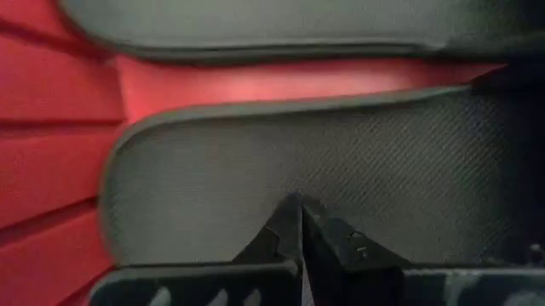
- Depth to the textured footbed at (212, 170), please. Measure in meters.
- Its depth is about 0.122 m.
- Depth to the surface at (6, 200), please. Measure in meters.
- Its depth is about 0.082 m.
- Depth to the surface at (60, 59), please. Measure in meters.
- Its depth is about 0.103 m.
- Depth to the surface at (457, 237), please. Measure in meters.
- Its depth is about 0.111 m.
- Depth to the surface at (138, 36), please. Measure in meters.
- Its depth is about 0.113 m.
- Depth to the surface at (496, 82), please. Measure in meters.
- Its depth is about 0.098 m.
